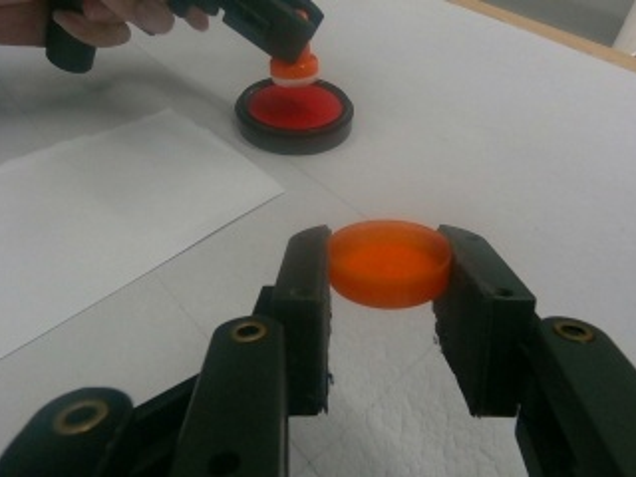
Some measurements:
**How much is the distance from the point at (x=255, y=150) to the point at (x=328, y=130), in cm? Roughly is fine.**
4 cm.

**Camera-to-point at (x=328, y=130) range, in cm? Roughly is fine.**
24 cm.

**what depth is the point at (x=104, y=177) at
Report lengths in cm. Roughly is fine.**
22 cm.

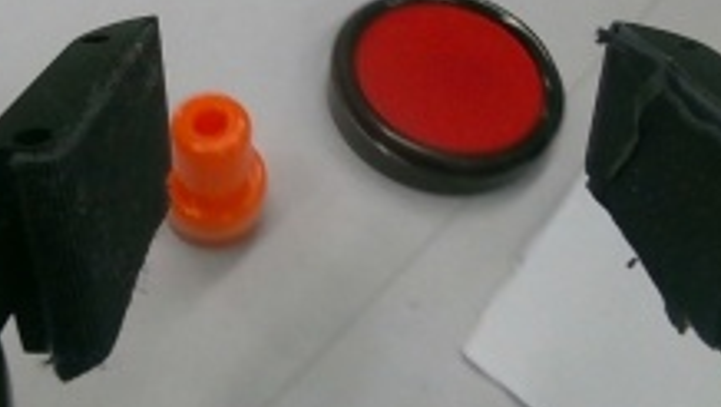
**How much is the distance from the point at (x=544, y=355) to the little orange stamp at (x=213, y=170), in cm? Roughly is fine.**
9 cm.

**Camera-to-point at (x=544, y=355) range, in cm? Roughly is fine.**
18 cm.

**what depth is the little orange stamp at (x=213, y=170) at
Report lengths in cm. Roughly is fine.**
16 cm.

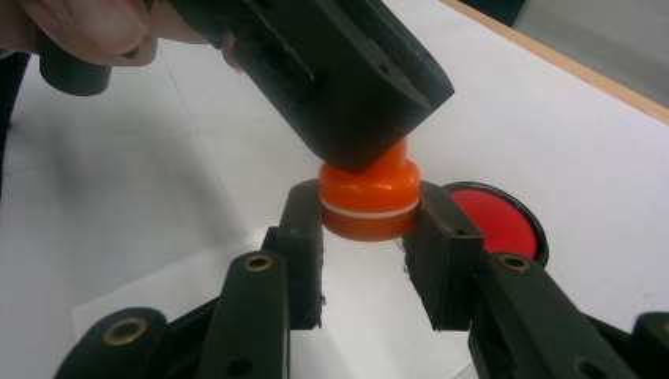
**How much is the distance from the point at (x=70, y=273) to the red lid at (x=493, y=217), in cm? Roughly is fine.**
22 cm.

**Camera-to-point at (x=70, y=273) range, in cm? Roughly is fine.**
16 cm.

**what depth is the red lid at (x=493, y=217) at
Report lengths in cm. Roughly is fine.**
19 cm.

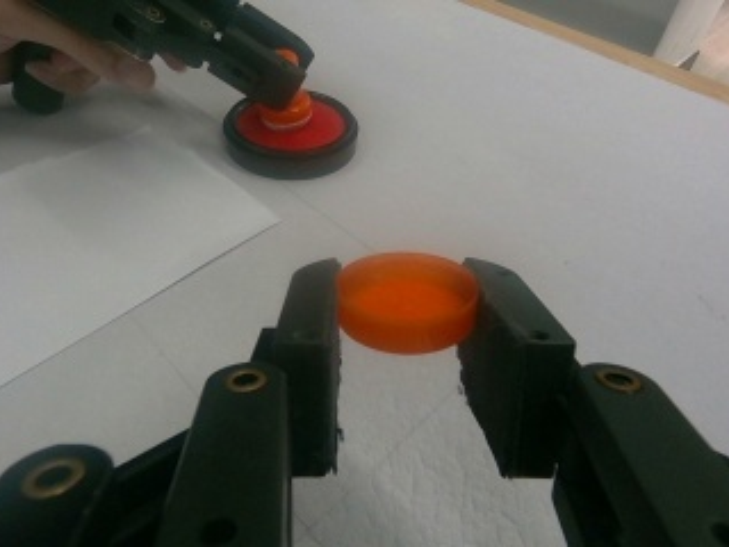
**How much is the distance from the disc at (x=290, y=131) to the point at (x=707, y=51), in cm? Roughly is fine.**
242 cm.

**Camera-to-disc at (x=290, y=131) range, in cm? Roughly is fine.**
25 cm.

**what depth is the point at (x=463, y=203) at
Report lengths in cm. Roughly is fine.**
24 cm.

